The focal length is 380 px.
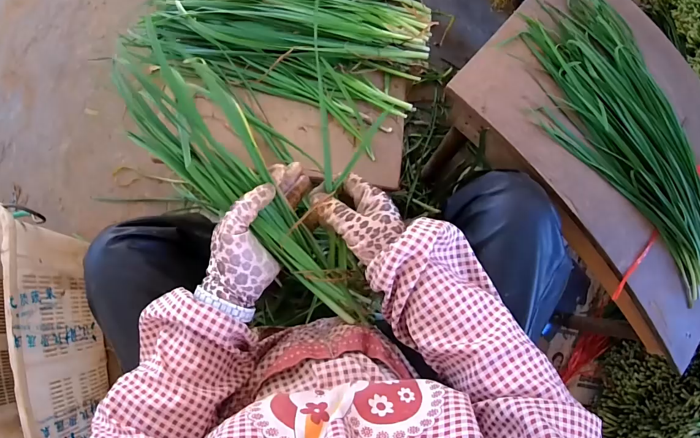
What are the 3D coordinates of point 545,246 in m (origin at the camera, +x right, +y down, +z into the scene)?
(0.219, 0.032, 0.378)

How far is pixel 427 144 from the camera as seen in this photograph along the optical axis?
840 millimetres

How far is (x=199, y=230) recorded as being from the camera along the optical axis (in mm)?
459

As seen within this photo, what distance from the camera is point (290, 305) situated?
740 millimetres

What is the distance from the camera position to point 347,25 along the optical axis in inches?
17.87

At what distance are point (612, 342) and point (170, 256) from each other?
0.98 meters

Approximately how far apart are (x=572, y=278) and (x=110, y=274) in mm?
925

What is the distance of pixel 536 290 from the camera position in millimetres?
374

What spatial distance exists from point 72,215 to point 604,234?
1150 mm

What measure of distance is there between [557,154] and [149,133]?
0.49 m

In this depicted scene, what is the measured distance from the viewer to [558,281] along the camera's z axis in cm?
39.7

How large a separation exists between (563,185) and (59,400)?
3.208 feet

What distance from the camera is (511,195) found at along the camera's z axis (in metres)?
0.39

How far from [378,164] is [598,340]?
748 mm

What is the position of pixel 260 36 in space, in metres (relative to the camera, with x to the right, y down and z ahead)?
(-0.118, -0.255, 0.469)

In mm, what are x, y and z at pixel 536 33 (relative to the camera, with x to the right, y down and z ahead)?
(274, -249, 436)

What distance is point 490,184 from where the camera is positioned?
411mm

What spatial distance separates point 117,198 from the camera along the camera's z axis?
826 millimetres
